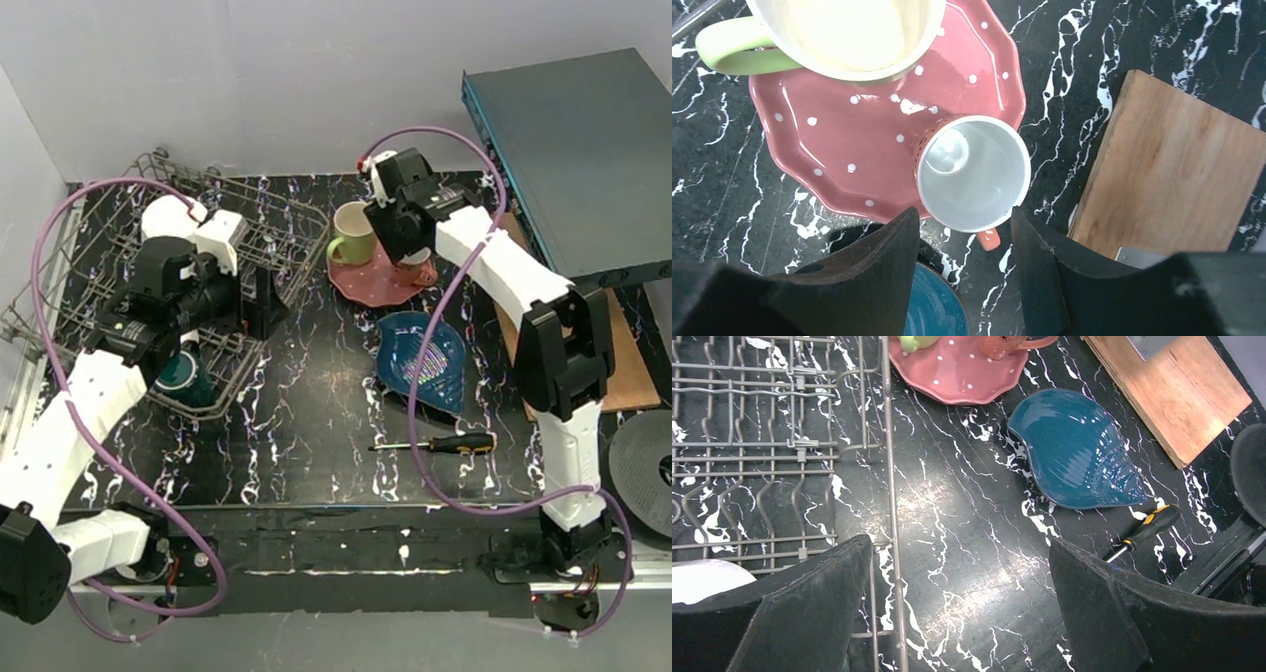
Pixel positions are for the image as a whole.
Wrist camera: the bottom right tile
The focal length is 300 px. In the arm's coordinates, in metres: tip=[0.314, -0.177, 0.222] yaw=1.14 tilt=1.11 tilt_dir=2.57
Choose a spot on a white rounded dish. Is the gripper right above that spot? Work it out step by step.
White rounded dish: pixel (700, 581)
Where the gripper would land: (911, 558)
Gap right in the image ≈ -0.176 m
Gap up in the image ≈ -0.024 m
Image right, in the arm's axes = (cos(yaw), sin(yaw)) = (cos(1.14), sin(1.14)) = (0.418, 0.909)
Image up, in the arm's axes = (-sin(yaw), cos(yaw)) = (-0.909, 0.418)
Move = gap right × image right + gap up × image up = -0.176 × (0.418, 0.909) + (-0.024) × (-0.909, 0.418) = (-0.052, -0.170) m
Goal = tip + move = (0.314, -0.177) + (-0.052, -0.170) = (0.262, -0.347) m
Distance to move = √((-0.052)² + (-0.170)²) = 0.178 m
Lined up (within 0.02 m)? 0.178 ≥ 0.02, so no
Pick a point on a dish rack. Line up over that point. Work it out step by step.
Dish rack: pixel (777, 455)
Where the gripper would land: (911, 558)
Gap right in the image ≈ -0.148 m
Gap up in the image ≈ 0.106 m
Image right, in the arm's axes = (cos(yaw), sin(yaw)) = (cos(1.14), sin(1.14)) = (0.418, 0.909)
Image up, in the arm's axes = (-sin(yaw), cos(yaw)) = (-0.909, 0.418)
Move = gap right × image right + gap up × image up = -0.148 × (0.418, 0.909) + 0.106 × (-0.909, 0.418) = (-0.158, -0.090) m
Goal = tip + move = (0.314, -0.177) + (-0.158, -0.090) = (0.156, -0.267) m
Distance to move = √((-0.158)² + (-0.090)²) = 0.182 m
Lined up before moving (within 0.02 m)? 0.182 ≥ 0.02, so no
